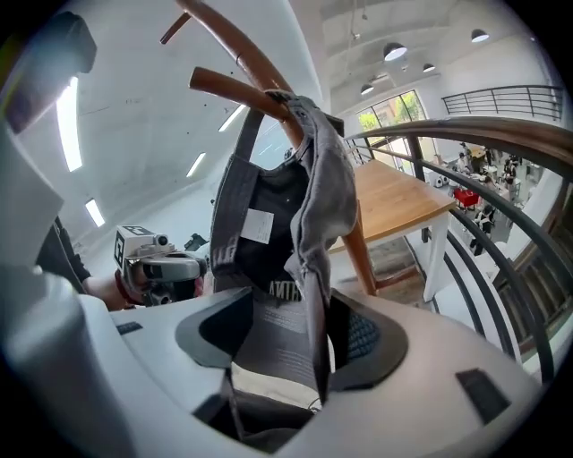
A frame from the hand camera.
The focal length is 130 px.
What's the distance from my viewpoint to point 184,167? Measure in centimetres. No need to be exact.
364 centimetres

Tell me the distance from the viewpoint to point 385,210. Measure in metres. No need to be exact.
0.43 metres

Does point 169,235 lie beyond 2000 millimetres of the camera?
yes

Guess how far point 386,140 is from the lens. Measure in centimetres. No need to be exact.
426 centimetres

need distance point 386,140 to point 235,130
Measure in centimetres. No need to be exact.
569 centimetres

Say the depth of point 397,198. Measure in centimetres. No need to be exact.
45 centimetres

